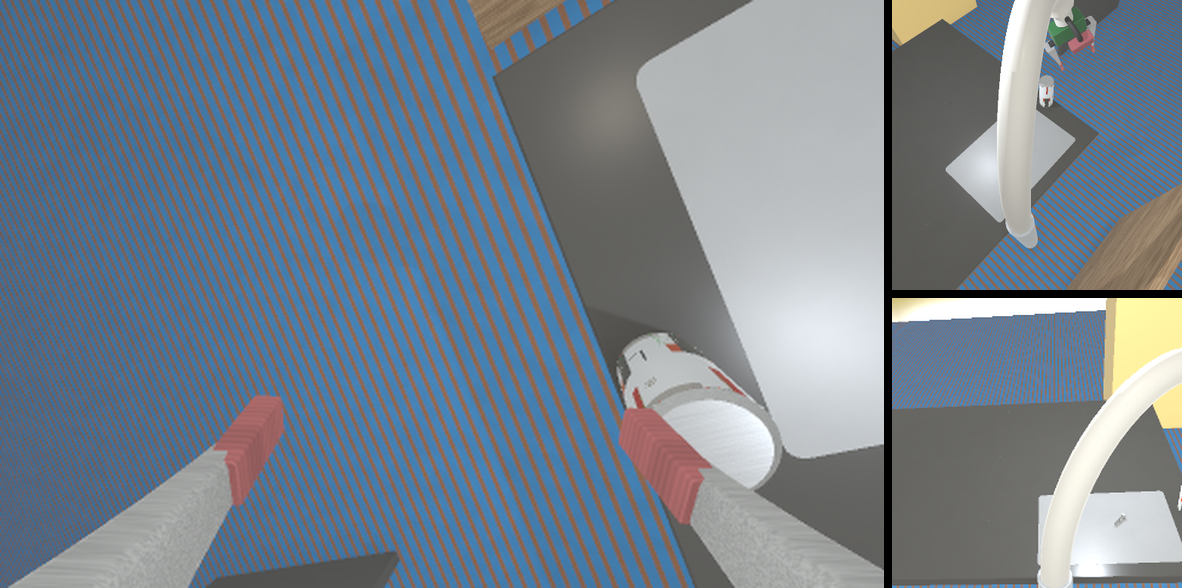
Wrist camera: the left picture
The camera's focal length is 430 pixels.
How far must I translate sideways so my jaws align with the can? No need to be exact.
right by 11 cm

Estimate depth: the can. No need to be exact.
18 cm

